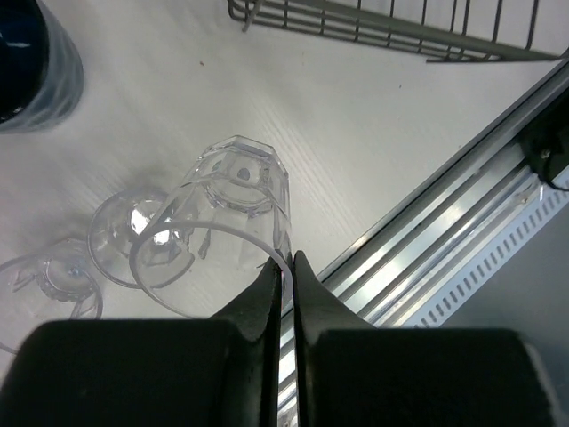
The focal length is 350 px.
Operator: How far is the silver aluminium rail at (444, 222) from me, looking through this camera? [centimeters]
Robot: 36.4 cm
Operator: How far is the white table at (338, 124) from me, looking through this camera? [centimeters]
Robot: 30.9 cm
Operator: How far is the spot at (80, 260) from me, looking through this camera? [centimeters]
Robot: 26.6 cm
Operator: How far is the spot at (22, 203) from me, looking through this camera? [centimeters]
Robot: 24.8 cm
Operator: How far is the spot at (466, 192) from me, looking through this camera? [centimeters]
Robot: 36.5 cm
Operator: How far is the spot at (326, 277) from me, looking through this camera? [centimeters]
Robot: 33.5 cm
